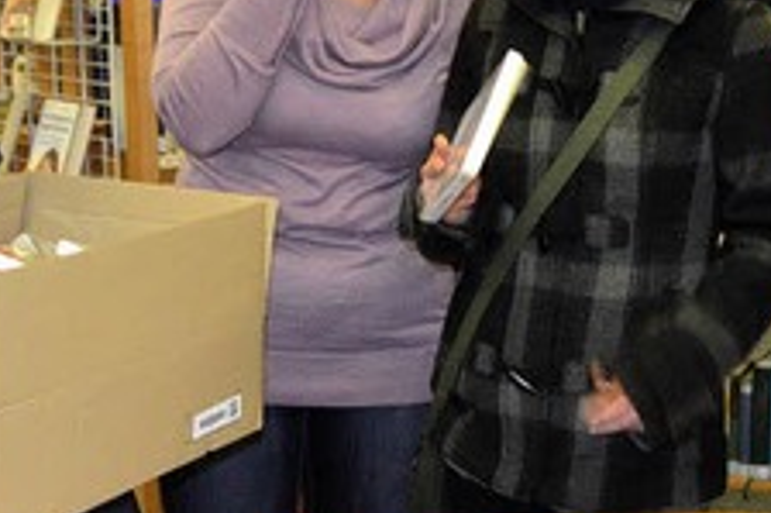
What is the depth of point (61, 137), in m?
3.523
